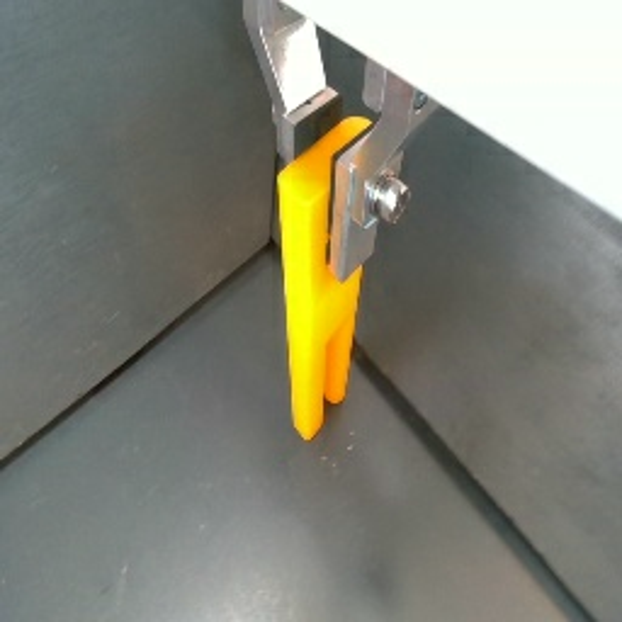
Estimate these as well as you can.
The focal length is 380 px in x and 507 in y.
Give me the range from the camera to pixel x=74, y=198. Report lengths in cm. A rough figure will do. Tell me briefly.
Pixel x=74, y=198 has a depth from the camera of 24 cm.
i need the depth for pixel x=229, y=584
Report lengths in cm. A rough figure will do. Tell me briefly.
The distance from the camera to pixel x=229, y=584 is 21 cm.
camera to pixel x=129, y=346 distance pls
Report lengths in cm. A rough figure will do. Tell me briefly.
In camera coordinates, pixel x=129, y=346 has a depth of 26 cm.
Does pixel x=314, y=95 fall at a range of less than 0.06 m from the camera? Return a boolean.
False
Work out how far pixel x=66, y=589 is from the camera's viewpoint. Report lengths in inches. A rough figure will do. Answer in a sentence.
From the viewpoint of this photo, pixel x=66, y=589 is 8 in away.
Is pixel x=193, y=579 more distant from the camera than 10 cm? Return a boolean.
True
